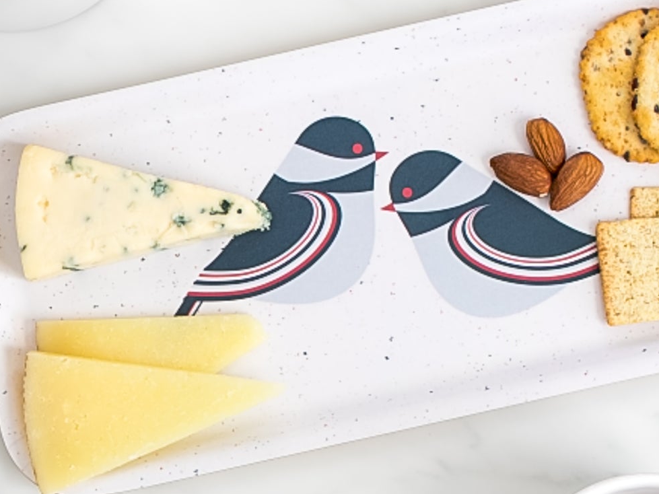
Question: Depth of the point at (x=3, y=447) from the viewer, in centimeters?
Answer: approx. 61 centimeters

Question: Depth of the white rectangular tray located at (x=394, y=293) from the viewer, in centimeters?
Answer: approx. 60 centimeters

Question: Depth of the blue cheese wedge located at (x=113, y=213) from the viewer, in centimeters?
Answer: approx. 59 centimeters

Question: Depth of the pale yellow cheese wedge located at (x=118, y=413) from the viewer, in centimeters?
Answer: approx. 59 centimeters

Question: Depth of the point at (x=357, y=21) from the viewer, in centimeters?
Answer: approx. 61 centimeters

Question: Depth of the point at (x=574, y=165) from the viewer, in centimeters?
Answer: approx. 60 centimeters

